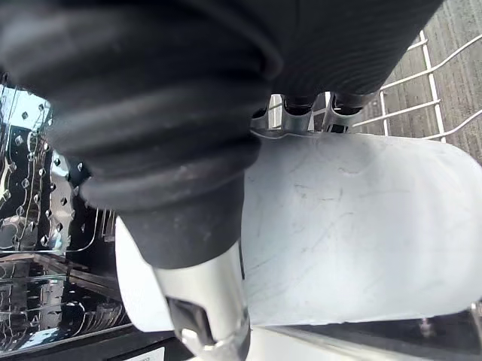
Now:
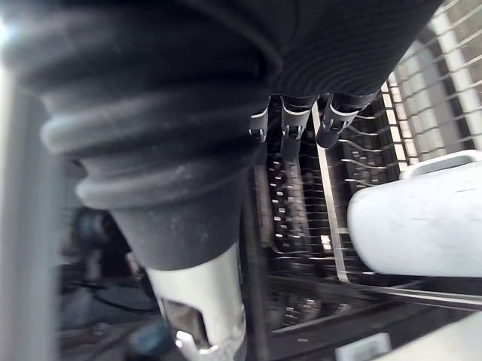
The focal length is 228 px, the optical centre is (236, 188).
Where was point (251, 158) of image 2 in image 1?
on the gripper
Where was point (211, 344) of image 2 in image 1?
moved
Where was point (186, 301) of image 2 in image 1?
moved
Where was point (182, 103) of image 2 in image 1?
on the gripper
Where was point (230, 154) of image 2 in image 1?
on the gripper
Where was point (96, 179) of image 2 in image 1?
on the gripper
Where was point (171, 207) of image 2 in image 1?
on the gripper
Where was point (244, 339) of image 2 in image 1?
on the gripper
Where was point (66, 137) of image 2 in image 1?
on the gripper
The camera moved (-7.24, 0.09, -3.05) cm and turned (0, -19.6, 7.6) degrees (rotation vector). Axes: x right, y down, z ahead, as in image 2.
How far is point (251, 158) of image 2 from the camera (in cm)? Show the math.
In image 1: it moves with the camera, so can't triangulate
Depth by eye ≈ 6.0 cm
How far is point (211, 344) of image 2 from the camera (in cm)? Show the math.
In image 1: it moved, so can't triangulate
Depth by eye ≈ 6.9 cm
